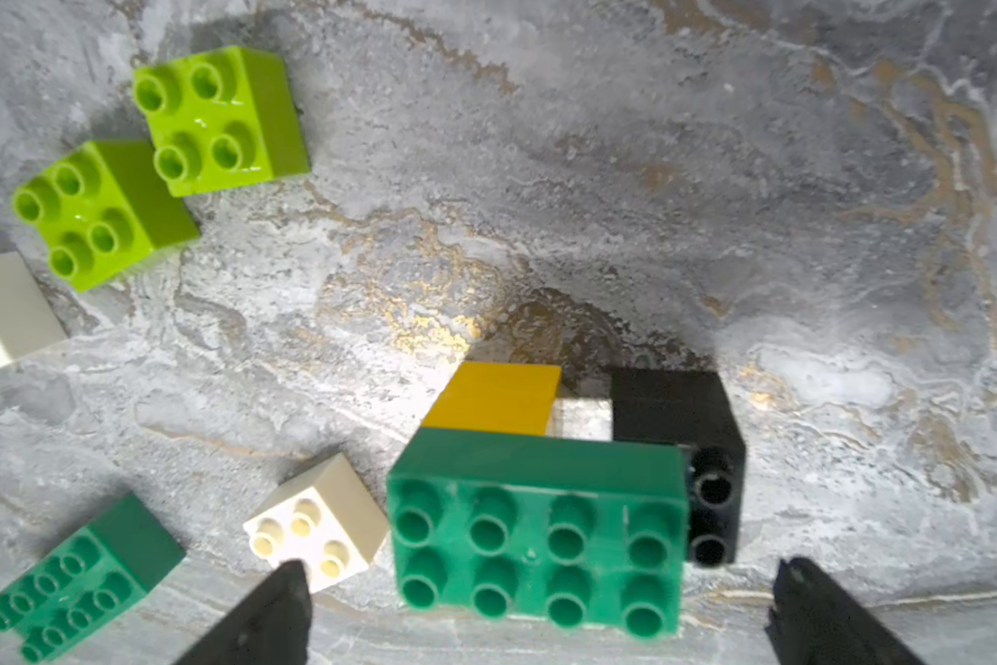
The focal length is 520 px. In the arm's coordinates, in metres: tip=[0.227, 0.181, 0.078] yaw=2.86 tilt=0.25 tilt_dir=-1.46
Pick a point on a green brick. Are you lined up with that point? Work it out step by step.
Green brick: at (534, 526)
Spot straight below the gripper: (557, 561)
Offset right in the picture: about -0.005 m
Offset up in the picture: about 0.007 m
Picture right, in the arm's axes = (cos(yaw), sin(yaw)) = (cos(2.86), sin(2.86)) = (-0.961, 0.278)
Picture up, in the arm's axes = (-sin(yaw), cos(yaw)) = (-0.278, -0.961)
Move = offset right * picture right + offset up * picture up = -0.005 * (-0.961, 0.278) + 0.007 * (-0.278, -0.961) = (0.003, -0.008) m
New position = tip + move = (0.227, 0.181) + (0.003, -0.008) = (0.230, 0.173) m
Distance to move = sqrt(0.003^2 + (-0.008)^2) = 0.009 m
Lined up (within 0.02 m)? 0.009 < 0.02, so yes
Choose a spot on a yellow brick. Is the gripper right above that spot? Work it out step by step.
Yellow brick: at (497, 399)
Spot straight below the gripper: (557, 561)
Offset right in the picture: about -0.019 m
Offset up in the picture: about 0.016 m
Picture right, in the arm's axes = (cos(yaw), sin(yaw)) = (cos(2.86), sin(2.86)) = (-0.961, 0.278)
Picture up, in the arm's axes = (-sin(yaw), cos(yaw)) = (-0.278, -0.961)
Move = offset right * picture right + offset up * picture up = -0.019 * (-0.961, 0.278) + 0.016 * (-0.278, -0.961) = (0.014, -0.021) m
New position = tip + move = (0.227, 0.181) + (0.014, -0.021) = (0.241, 0.160) m
Distance to move = sqrt(0.014^2 + (-0.021)^2) = 0.025 m
Lined up (within 0.02 m)? 0.025 >= 0.02, so no
